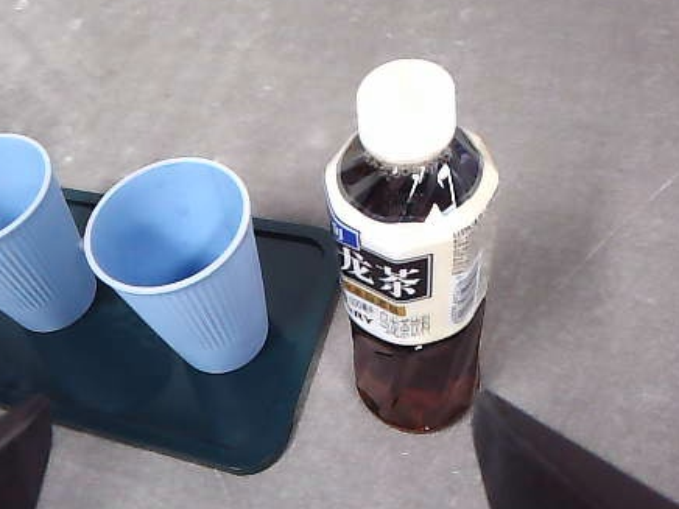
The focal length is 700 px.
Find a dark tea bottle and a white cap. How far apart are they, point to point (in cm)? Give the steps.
Dark tea bottle: pixel (413, 181), depth ≈ 23.0 cm
White cap: pixel (407, 98), depth ≈ 21.9 cm
Offset in the image plane ≈ 2.5 cm
Depth offset = 23.0 − 21.9 = 1.1 cm
Straight-line distance = √(offset in the image plane² + depth offset²) = √(2.5² + 1.1²) = 2.7 cm
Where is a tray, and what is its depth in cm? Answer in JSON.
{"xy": [116, 383], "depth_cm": 41.4}
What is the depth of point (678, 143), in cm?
43.8
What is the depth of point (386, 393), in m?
0.338
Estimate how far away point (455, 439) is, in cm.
35.9
